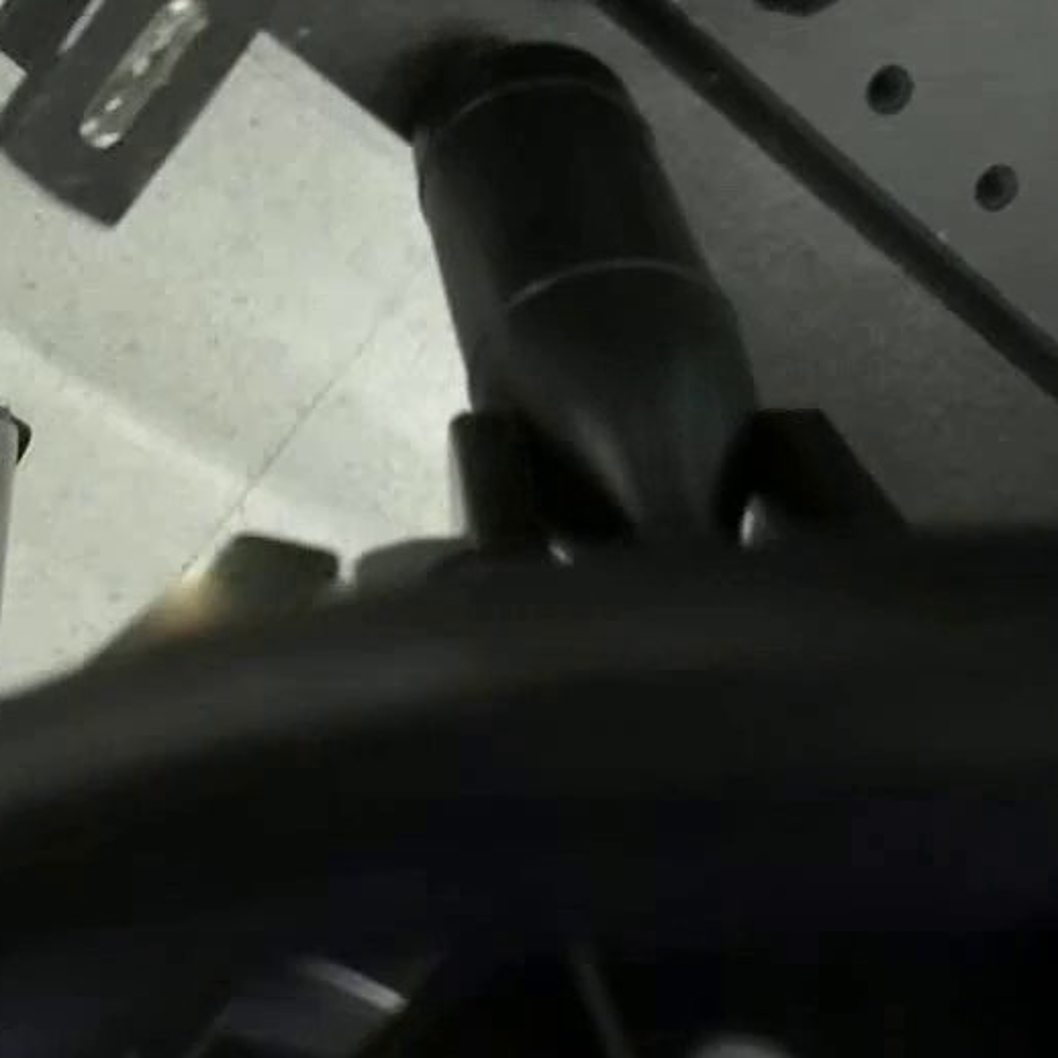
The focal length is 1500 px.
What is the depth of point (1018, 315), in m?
0.244
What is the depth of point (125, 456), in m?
1.063
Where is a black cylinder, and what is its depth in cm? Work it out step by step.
Position in the image: (589, 305)
Edges: (459, 332), (708, 268)
Apparent span = sqrt((708 - 459)^2 + (332 - 268)^2) = 257 px
Real span ≈ 3.0 cm
Distance = focal length * real span / apparent span = 1500 * 3.0 / 257 = 17.5 cm
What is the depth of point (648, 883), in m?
0.090
